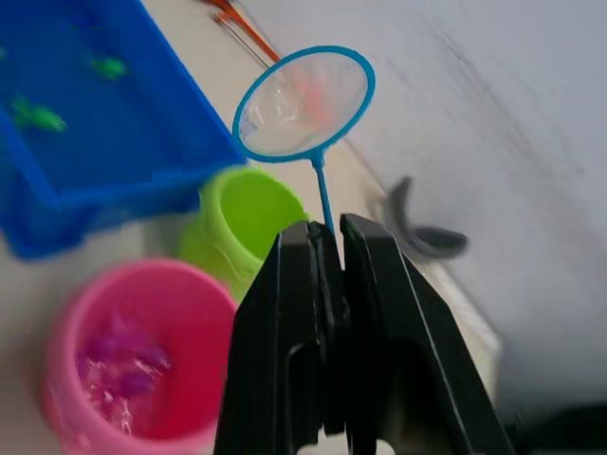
### Please give distance of the spot at pixel 467,110 from the spot at pixel 341,51. Use m.
0.556

### I'm checking: the spot at pixel 467,110 further than 0.9 meters from the camera?
no

### Which one is farther, camera-wise: the spot at pixel 86,313 or the spot at pixel 114,73?
spot at pixel 114,73

